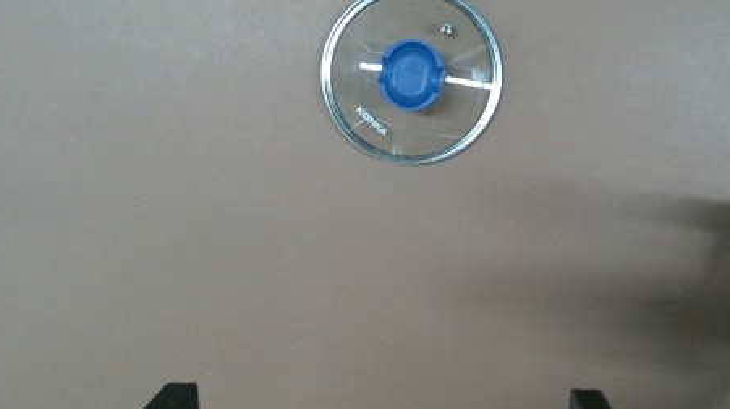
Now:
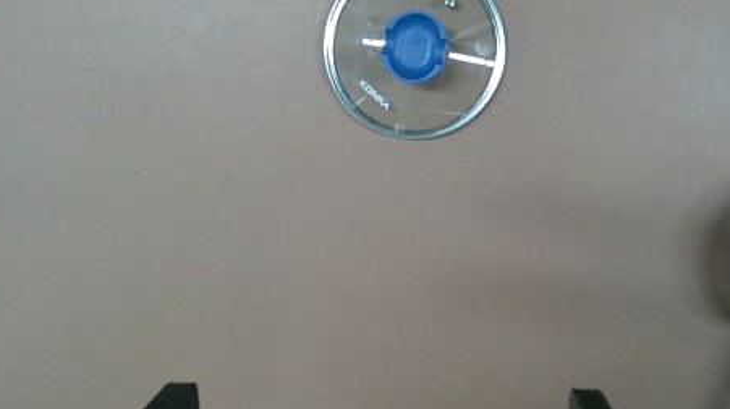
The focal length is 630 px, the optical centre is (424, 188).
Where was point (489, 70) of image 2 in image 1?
[487, 93]
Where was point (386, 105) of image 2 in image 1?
[383, 131]
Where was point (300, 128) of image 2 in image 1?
[297, 153]
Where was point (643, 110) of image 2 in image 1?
[639, 135]
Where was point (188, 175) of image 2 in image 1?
[186, 200]
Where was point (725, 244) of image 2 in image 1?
[722, 268]
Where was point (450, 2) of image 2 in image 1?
[447, 29]
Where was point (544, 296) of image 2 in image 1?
[541, 320]
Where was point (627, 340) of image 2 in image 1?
[624, 363]
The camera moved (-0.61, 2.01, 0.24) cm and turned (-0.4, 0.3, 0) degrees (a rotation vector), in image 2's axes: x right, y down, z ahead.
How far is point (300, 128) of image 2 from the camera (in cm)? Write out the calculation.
Same point in image 1: (297, 153)
Lens distortion: small
With the camera's turn undone = (297, 153) rotated by (0.4, -0.3, 0) degrees = (294, 149)
Disparity in y = 149 - 128 = 21 px
Pixels from centre = 149 - 188 = -39 px
Depth = (focal length * move down - pixels from centre * move ahead) / disparity = (630 * 2.01 - (-39) * 0.24) / 21 = (1266.3 - (-9.36)) / 21 = 1275.66 / 21 = 60.7 cm
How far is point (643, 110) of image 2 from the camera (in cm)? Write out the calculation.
Same point in image 1: (639, 135)
Lens distortion: small
With the camera's turn undone = (639, 135) rotated by (0.4, -0.3, 0) degrees = (635, 131)
Disparity in y = 131 - 110 = 21 px
Pixels from centre = 131 - 188 = -57 px
Depth = (focal length * move down - pixels from centre * move ahead) / disparity = (630 * 2.01 - (-57) * 0.24) / 21 = (1266.3 - (-13.68)) / 21 = 1279.98 / 21 = 61.0 cm
